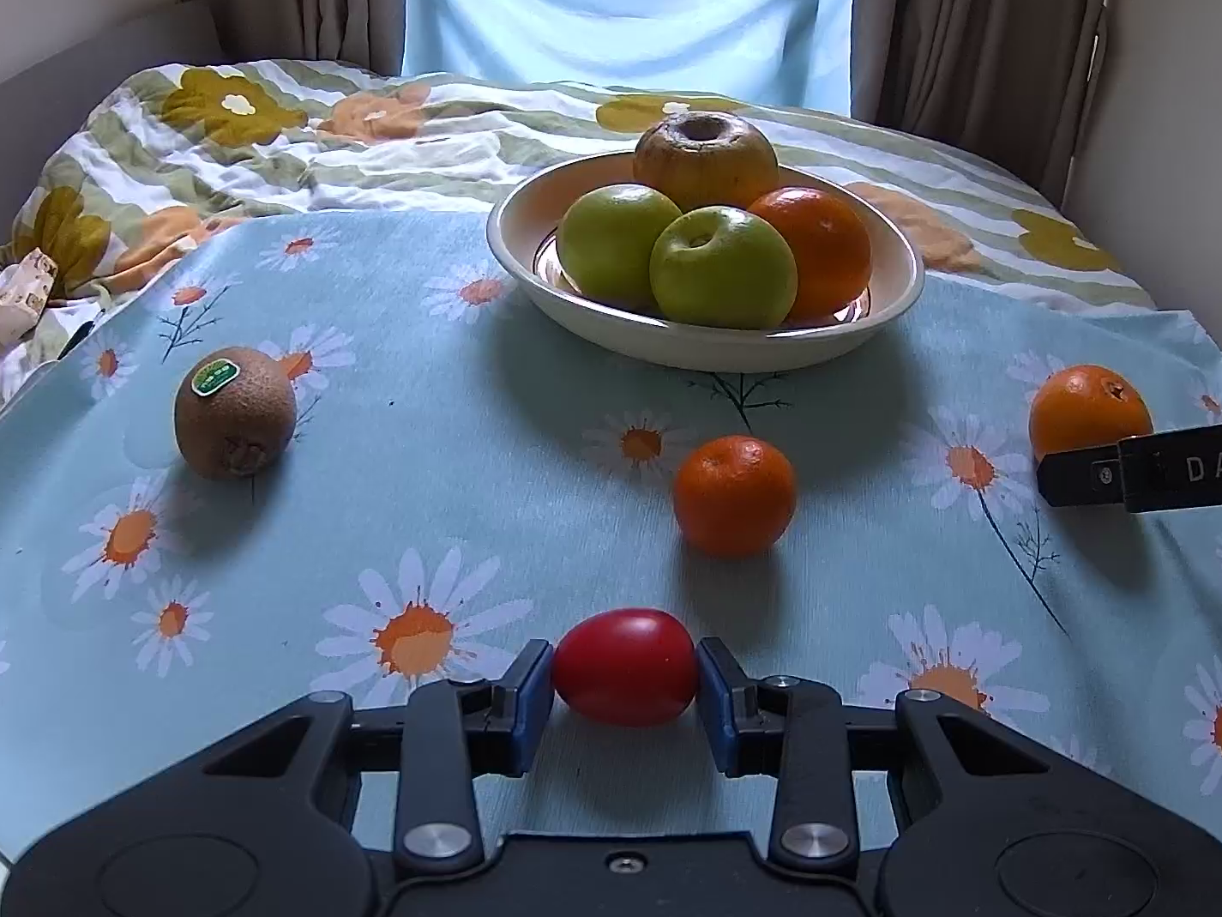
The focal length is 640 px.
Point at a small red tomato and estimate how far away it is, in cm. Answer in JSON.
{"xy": [624, 668], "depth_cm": 13.5}
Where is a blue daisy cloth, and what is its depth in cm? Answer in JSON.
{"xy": [431, 467], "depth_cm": 21.3}
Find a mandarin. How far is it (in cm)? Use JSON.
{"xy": [733, 497], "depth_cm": 17.5}
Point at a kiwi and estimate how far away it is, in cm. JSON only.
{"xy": [236, 413], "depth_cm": 18.7}
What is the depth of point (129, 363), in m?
0.255
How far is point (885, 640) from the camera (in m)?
0.174
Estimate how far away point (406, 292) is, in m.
0.284
